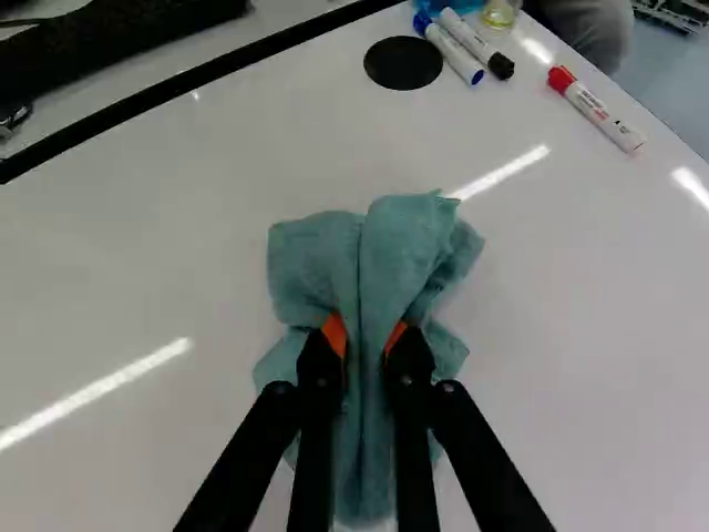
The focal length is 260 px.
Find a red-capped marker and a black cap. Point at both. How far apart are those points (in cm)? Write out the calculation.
Red-capped marker: at (598, 108), depth ≈ 26.2 cm
Black cap: at (502, 67), depth ≈ 28.1 cm
Difference in the image plane ≈ 10.5 cm
Depth difference = 28.1 - 26.2 = 1.9 cm
Straight-line distance = √(difference in the image plane² + depth difference²) = √(10.5² + 1.9²) = 10.7 cm
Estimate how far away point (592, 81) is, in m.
0.291
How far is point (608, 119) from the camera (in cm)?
25.8
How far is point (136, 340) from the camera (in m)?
0.210
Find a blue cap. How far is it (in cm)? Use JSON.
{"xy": [421, 22], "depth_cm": 30.9}
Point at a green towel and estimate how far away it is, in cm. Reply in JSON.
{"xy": [388, 249], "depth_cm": 13.4}
